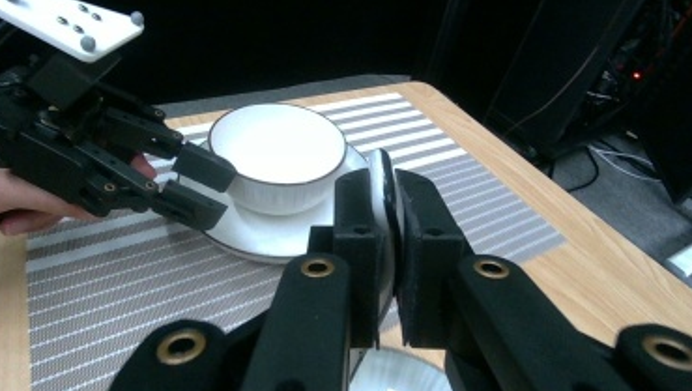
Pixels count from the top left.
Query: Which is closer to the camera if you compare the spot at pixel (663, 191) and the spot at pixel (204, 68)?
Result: the spot at pixel (204, 68)
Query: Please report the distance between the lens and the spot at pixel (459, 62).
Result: 1.49 metres
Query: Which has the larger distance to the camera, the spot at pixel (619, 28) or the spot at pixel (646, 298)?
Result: the spot at pixel (619, 28)
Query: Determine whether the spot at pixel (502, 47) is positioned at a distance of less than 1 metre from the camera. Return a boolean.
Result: false
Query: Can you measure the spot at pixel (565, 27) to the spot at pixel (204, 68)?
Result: 1.12 metres
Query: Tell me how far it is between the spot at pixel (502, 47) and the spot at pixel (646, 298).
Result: 1.14 metres
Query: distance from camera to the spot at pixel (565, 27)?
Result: 1.20 metres
